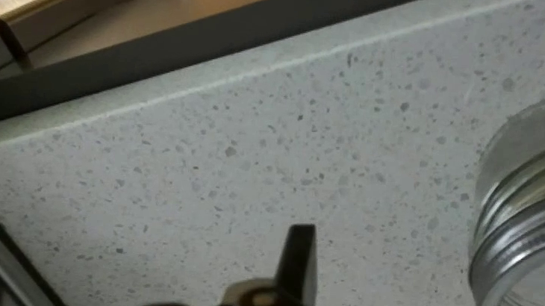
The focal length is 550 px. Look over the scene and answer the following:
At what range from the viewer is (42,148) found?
10.56 inches

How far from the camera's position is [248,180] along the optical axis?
253mm

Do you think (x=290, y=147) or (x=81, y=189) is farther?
(x=81, y=189)

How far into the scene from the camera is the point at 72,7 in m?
0.404

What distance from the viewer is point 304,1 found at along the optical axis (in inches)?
9.66

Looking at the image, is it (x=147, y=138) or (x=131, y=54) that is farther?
(x=131, y=54)

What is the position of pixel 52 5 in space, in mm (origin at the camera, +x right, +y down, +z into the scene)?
(-140, -95, 391)

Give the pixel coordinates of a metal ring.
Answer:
[540,237]

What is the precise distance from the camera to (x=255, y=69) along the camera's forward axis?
0.751 feet

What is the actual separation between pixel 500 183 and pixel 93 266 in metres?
0.214

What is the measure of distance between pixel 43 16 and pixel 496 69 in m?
0.296

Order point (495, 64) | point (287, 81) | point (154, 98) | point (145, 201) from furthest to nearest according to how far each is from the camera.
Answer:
point (145, 201) → point (154, 98) → point (287, 81) → point (495, 64)

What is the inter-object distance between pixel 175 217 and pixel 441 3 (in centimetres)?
15.7

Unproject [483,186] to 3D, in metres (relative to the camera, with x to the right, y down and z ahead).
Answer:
(0.079, 0.012, 0.196)

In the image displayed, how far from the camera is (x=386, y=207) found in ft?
0.804

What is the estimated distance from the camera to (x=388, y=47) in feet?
0.687

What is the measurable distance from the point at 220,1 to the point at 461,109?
0.456 feet

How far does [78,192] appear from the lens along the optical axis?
10.91 inches
